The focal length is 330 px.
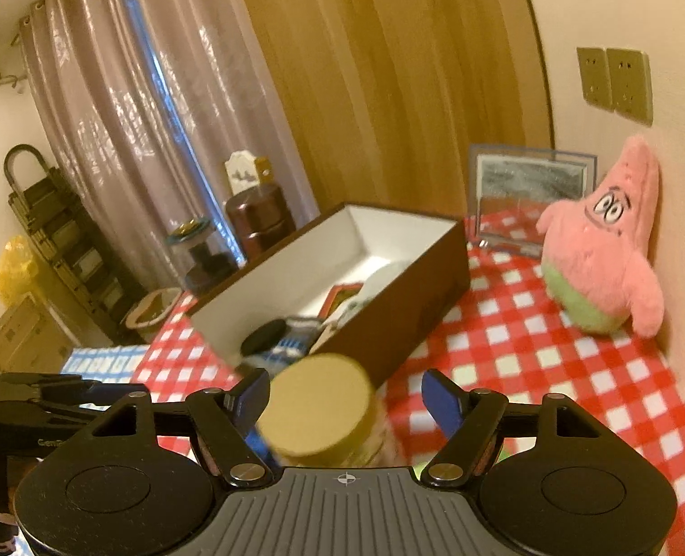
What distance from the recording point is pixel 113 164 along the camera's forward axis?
153.7 centimetres

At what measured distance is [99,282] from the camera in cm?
187.4

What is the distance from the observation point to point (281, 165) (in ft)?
4.981

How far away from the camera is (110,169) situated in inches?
61.47

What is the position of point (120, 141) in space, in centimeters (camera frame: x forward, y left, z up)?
(146.1, 122.3, 77.2)

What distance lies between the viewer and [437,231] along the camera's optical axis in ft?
1.556

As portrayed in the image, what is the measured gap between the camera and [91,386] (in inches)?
7.62

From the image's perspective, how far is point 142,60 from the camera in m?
1.175

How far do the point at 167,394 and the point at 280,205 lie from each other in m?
0.372

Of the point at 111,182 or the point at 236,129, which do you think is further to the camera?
the point at 111,182

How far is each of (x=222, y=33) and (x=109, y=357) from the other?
1479 mm

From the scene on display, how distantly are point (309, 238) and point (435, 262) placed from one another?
239mm

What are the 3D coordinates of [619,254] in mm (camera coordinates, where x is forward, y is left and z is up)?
(271, -295, 29)

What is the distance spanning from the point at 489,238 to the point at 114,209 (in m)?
2.084

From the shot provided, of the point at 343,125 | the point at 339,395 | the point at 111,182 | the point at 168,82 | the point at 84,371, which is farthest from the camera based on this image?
the point at 111,182

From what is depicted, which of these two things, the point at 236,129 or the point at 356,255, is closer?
the point at 356,255

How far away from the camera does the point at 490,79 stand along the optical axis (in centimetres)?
48.7

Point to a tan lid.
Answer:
[317, 413]
